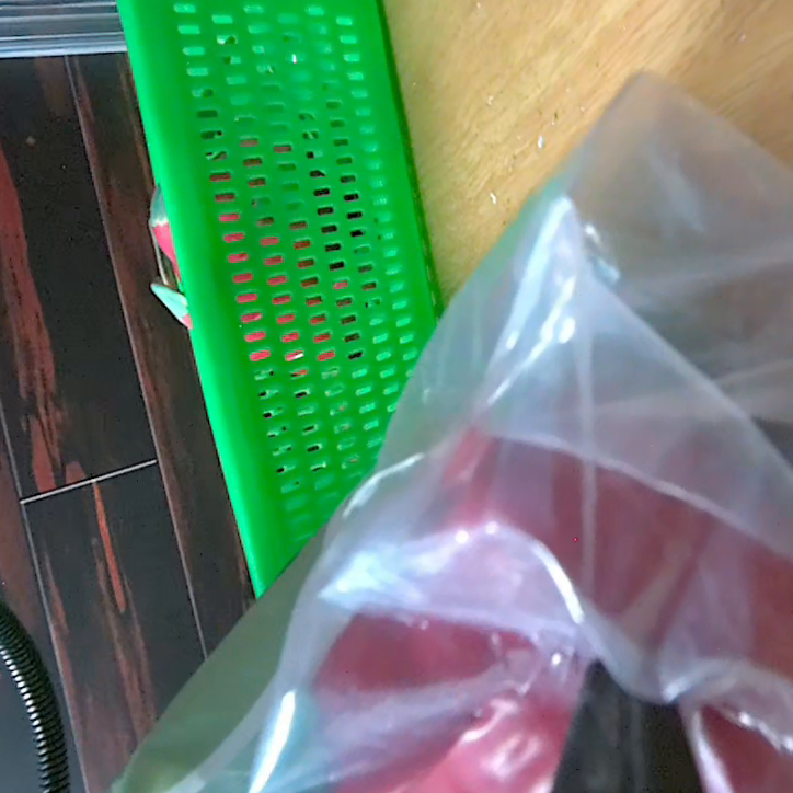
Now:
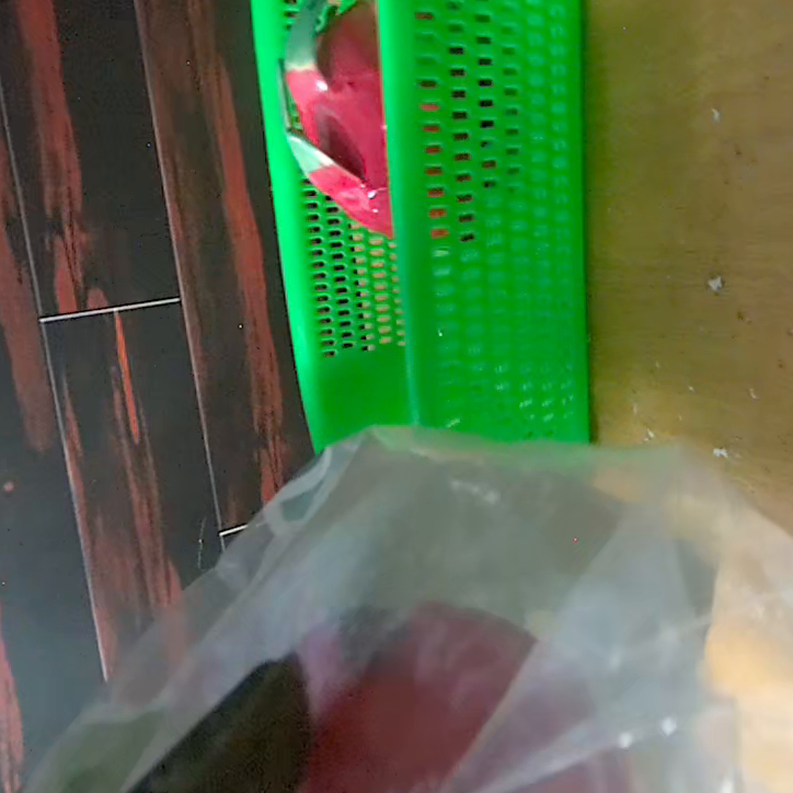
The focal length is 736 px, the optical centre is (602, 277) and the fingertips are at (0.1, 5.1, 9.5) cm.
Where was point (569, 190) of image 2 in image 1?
[412, 293]
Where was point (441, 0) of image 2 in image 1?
[234, 139]
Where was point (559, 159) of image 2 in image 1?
[393, 265]
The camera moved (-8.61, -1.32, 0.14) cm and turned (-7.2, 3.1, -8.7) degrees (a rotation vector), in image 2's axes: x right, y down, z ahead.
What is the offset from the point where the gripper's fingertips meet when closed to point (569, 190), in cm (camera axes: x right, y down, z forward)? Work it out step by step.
In image 1: (412, 293)
Lens distortion: small
Corrected for the turn = (412, 293) rotated by (7.2, -3.1, 8.7) degrees = (374, 167)
Shift in x = 374 - 569 = -195 px
Pixels from centre = 374 - 602 = -228 px
Depth = (focal length * move right - pixels from centre * move ahead) / shift = (736 * (-8.61) - (-228) * 0.14) / (-195) = (-6336.96 - (-31.92)) / (-195) = -6305.04 / (-195) = 32.3 cm
Right of the camera ~ -1.5 cm
Down from the camera ~ -3.6 cm
From the fingertips = (right, down, depth) - fingertips = (-1.5, -3.6, 32.3) - (0.1, 5.1, 9.5) = (-1.6, -8.7, 22.8) cm
If I closed now, would that point be between the fingertips? no
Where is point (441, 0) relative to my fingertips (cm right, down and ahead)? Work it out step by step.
In image 1: (234, 139)
Lens distortion: small
Corrected for the turn = (234, 139) rotated by (7.2, -3.1, 8.7) degrees = (202, -27)
Shift in x = 202 - 441 = -239 px
Pixels from centre = 202 - 602 = -400 px
Depth = (focal length * move right - pixels from centre * move ahead) / shift = (736 * (-8.61) - (-400) * 0.14) / (-239) = (-6336.96 - (-56)) / (-239) = -6280.96 / (-239) = 26.3 cm
Right of the camera ~ -5.7 cm
Down from the camera ~ -9.2 cm
From the fingertips = (right, down, depth) - fingertips = (-5.7, -9.2, 26.3) - (0.1, 5.1, 9.5) = (-5.8, -14.3, 16.8) cm
If I closed now, would that point be between the fingertips? no
